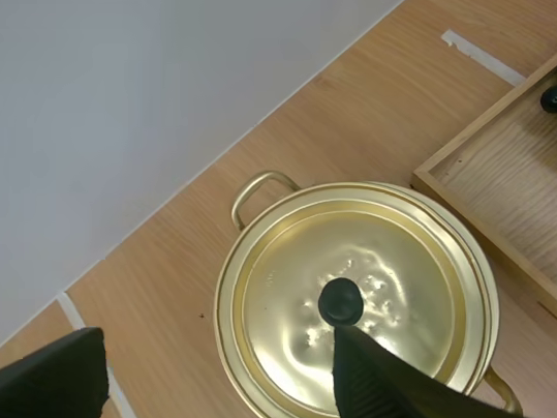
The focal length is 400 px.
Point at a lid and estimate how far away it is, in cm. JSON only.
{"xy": [378, 275], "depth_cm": 25.8}
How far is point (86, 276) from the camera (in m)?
0.408
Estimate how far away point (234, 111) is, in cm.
37.1
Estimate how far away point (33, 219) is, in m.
0.317
